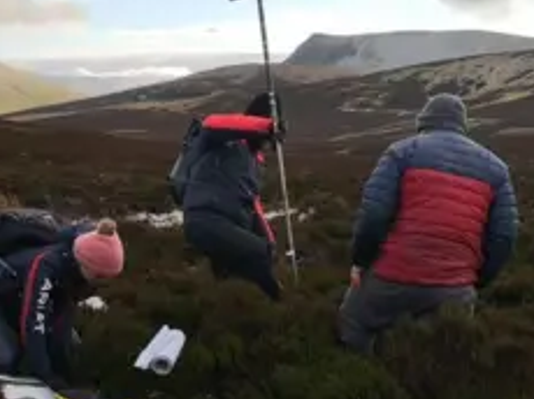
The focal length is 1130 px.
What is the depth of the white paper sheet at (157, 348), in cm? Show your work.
Edges: (174, 328), (150, 371)
True size ≈ 27.9 cm
Apparent size = √((174 - 150)² + (371 - 328)²) = 49 px
Depth = focal length × true size / apparent size = 1130 × 27.9 / 49 = 643.4 cm
